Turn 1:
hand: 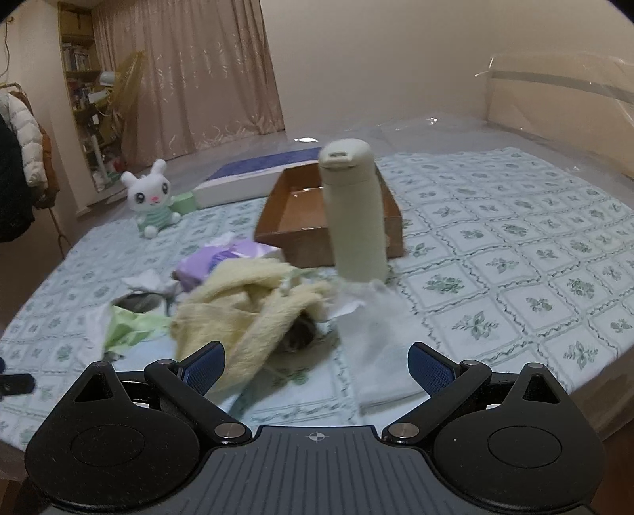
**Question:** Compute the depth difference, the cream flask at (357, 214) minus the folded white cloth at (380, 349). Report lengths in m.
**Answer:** 0.063

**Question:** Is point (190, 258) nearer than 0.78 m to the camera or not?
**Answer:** Yes.

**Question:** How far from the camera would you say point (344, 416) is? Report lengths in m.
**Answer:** 0.236

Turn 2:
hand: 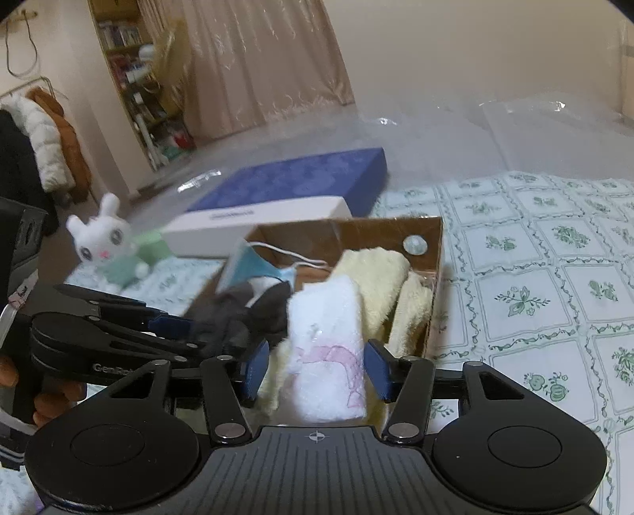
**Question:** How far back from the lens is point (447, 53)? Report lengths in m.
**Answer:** 0.754

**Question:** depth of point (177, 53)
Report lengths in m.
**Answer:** 1.168

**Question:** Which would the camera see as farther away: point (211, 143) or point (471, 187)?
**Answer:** point (211, 143)

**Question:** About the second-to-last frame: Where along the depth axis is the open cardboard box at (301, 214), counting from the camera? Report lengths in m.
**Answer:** 0.593

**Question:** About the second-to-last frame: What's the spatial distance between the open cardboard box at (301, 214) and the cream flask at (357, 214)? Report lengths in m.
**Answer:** 0.292

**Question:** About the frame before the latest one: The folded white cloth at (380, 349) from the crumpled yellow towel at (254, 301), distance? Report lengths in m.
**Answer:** 0.130

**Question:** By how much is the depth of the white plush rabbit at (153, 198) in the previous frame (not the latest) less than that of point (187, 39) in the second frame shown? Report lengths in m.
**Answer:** 0.515

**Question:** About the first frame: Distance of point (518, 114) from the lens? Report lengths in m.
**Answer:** 1.128

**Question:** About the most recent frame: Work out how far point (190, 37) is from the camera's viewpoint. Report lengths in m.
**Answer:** 1.462

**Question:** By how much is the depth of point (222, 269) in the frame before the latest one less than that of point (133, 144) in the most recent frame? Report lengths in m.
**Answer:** 1.224

